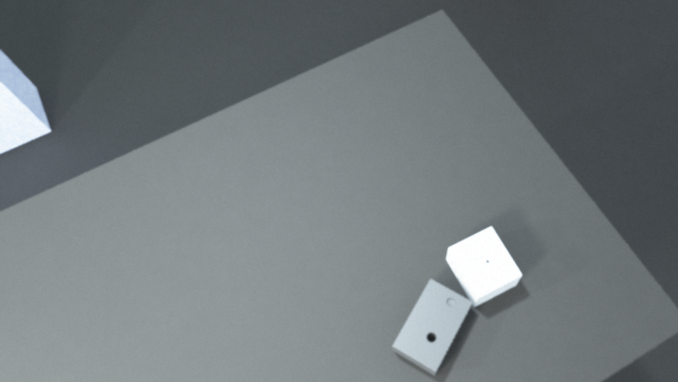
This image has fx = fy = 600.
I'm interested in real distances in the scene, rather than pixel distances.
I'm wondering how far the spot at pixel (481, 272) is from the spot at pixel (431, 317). 0.097 m
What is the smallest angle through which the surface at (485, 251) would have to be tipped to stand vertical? 90°
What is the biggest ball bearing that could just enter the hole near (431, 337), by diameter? 0.014 m
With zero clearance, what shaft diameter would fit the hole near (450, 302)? 0.013 m
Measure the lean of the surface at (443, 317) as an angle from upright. 90°
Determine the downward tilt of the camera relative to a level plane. 65°
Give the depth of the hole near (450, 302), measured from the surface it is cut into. 0.003 m
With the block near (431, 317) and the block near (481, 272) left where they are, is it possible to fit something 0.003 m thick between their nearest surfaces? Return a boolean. true
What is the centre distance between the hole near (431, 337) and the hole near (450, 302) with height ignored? 0.058 m
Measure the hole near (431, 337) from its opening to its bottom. 0.028 m
